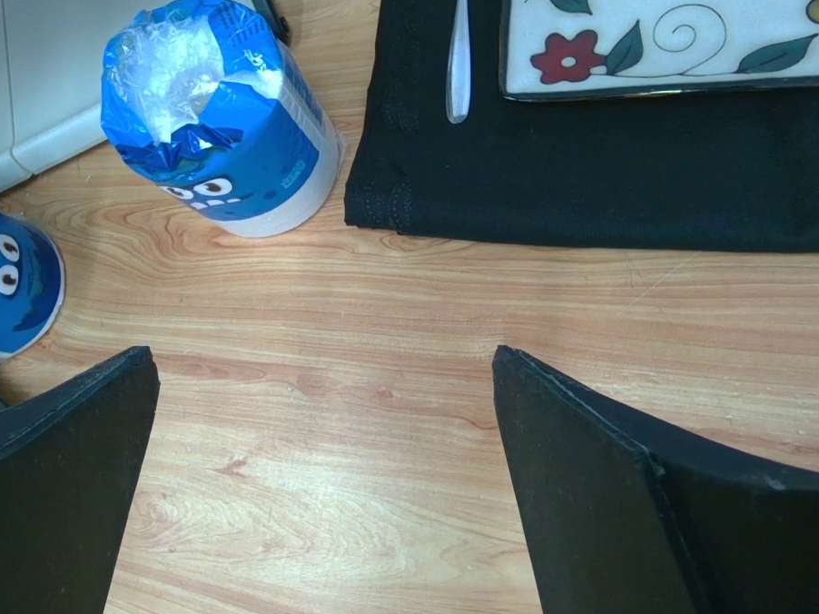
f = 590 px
1. I'm aiming for the black placemat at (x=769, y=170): left or right from here?
A: left B: right
B
2. Camera distance of the black placemat?
A: 299 mm B: 161 mm C: 556 mm
A
